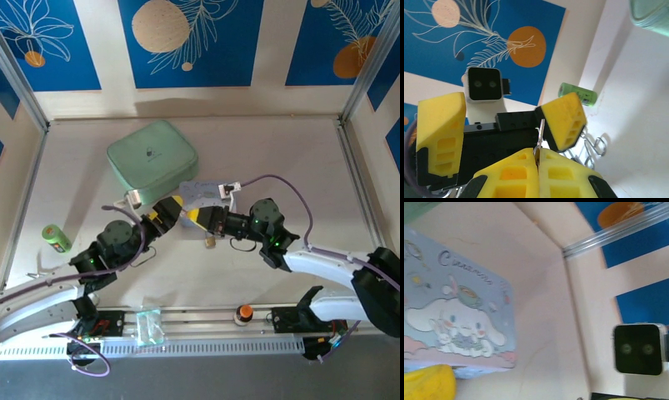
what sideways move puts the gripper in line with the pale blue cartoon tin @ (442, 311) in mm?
left by 129 mm
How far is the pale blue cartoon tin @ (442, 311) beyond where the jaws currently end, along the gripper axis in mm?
132 mm
